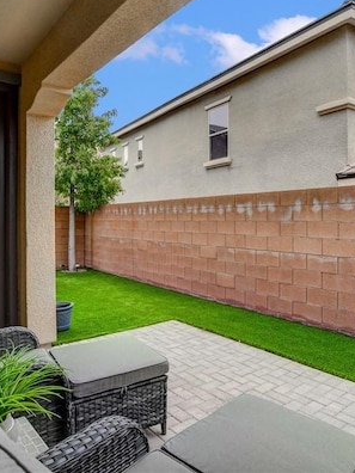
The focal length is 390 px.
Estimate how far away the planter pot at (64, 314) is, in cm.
478.9
